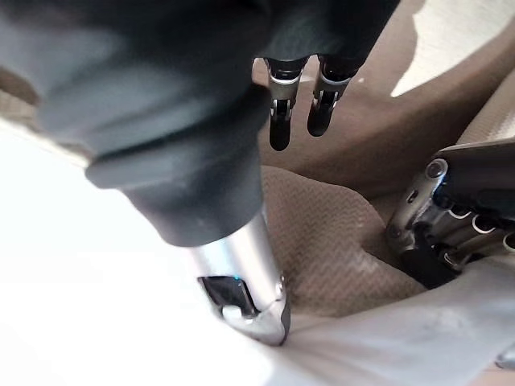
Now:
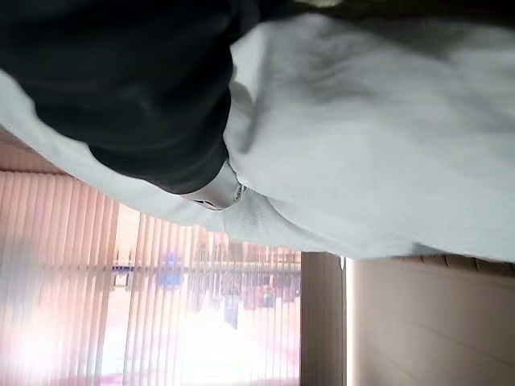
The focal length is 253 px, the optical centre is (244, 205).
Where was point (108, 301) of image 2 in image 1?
out of view
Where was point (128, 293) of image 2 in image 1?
out of view
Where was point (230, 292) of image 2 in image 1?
out of view
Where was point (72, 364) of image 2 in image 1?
out of view
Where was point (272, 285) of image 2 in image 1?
out of view
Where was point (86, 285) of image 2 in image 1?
out of view
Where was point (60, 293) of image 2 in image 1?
out of view
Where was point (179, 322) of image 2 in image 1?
out of view
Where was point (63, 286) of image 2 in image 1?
out of view
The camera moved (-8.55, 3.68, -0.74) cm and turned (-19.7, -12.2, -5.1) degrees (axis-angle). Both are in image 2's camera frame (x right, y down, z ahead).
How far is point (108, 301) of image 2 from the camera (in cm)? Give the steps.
Match in image 1: out of view, so can't triangulate
Depth: about 169.5 cm
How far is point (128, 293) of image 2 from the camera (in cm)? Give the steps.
Match in image 1: out of view, so can't triangulate
Depth: about 171.2 cm
